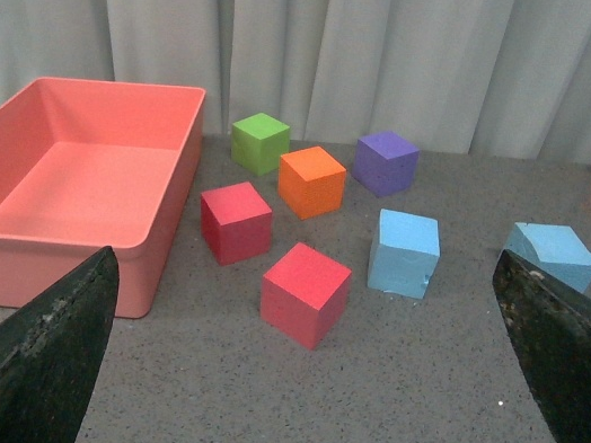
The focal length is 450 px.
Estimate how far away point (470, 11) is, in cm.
59.4
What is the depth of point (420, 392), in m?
0.376
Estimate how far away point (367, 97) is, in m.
0.679
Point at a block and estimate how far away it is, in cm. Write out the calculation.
Position in the image: (305, 288)
Opposite edges: (280, 329), (327, 257)
Size in the image = √((327 - 280)² + (329 - 257)²) = 86 px
Physical size ≈ 7.9 cm
Depth = focal length · physical size / size in the image = 450 · 7.9 / 86 = 41.3 cm
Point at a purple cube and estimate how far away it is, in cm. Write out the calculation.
Position in the image: (386, 159)
Opposite edges: (355, 157), (415, 170)
Size in the image = √((415 - 355)² + (170 - 157)²) = 61 px
Physical size ≈ 8.2 cm
Depth = focal length · physical size / size in the image = 450 · 8.2 / 61 = 60.5 cm
